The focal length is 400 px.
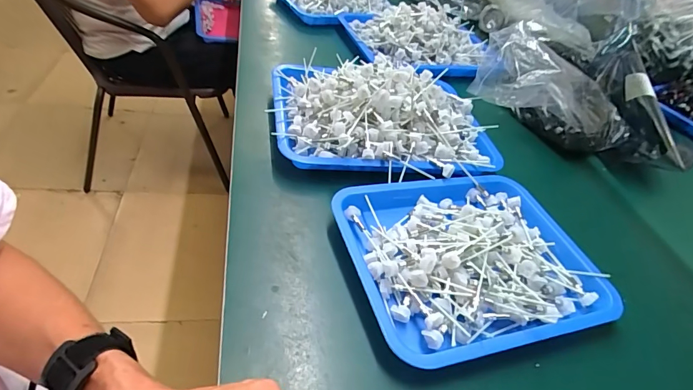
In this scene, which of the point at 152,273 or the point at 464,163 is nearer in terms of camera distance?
the point at 464,163

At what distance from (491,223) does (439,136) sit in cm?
16.4

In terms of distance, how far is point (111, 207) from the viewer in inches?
55.45

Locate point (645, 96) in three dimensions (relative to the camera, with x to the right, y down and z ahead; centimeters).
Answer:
(54.2, -18.0, 75.4)

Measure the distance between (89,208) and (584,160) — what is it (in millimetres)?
1497

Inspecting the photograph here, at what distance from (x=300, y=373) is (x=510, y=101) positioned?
0.634 meters

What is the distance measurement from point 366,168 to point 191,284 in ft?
2.906

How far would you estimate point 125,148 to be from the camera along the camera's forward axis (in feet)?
5.341

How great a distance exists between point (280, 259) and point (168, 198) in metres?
1.185

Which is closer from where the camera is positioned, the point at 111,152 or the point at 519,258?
the point at 519,258

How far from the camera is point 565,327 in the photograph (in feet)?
1.353

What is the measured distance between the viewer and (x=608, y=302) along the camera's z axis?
45.6 centimetres

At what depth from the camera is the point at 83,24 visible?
1101 millimetres

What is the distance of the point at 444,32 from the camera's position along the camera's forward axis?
87.8 centimetres

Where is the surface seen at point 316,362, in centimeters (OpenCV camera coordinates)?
(-2.8, 14.9, 36.3)

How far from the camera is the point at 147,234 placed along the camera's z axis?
4.465 feet

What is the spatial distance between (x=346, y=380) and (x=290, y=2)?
2.881 feet

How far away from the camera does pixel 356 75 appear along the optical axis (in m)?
0.616

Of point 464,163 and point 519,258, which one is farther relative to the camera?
point 464,163

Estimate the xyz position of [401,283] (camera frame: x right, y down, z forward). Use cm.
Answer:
(5.6, 9.0, 41.7)

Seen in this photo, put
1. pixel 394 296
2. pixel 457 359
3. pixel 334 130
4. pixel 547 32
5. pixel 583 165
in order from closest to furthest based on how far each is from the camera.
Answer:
1. pixel 457 359
2. pixel 394 296
3. pixel 334 130
4. pixel 583 165
5. pixel 547 32

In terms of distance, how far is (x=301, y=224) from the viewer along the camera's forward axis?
1.557 feet

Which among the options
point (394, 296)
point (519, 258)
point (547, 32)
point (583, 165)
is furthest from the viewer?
point (547, 32)
